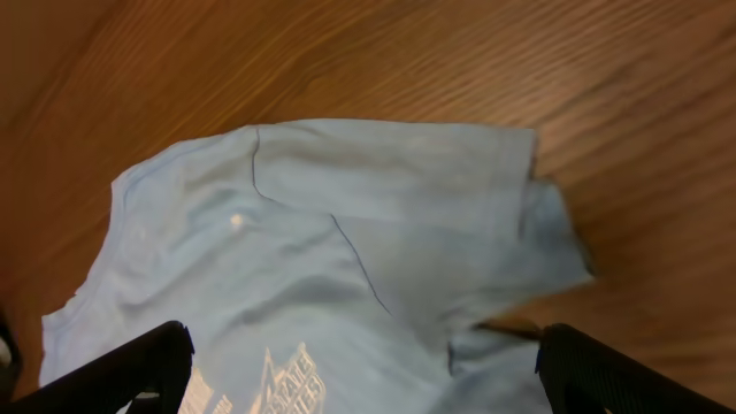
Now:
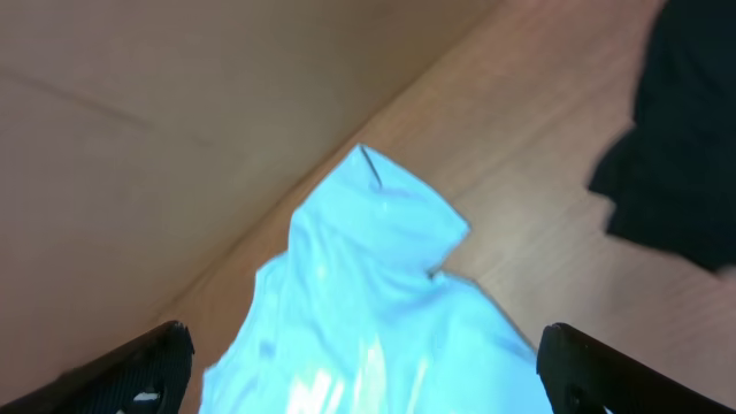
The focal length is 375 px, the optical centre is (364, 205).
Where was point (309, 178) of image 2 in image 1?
out of view
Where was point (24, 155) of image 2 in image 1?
out of view
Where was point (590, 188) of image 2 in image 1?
out of view
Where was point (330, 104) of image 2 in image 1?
out of view
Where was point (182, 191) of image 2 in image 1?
out of view
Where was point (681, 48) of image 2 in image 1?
out of view
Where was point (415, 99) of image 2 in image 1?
out of view
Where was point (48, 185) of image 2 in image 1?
out of view
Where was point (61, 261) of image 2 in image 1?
out of view
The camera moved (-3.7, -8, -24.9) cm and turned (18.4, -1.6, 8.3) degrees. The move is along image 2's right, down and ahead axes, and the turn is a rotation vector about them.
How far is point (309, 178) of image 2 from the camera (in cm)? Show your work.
In image 1: out of view, so can't triangulate
Estimated depth ≈ 57.5 cm
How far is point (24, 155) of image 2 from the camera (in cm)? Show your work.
In image 1: out of view, so can't triangulate
Estimated depth ≈ 31.2 cm
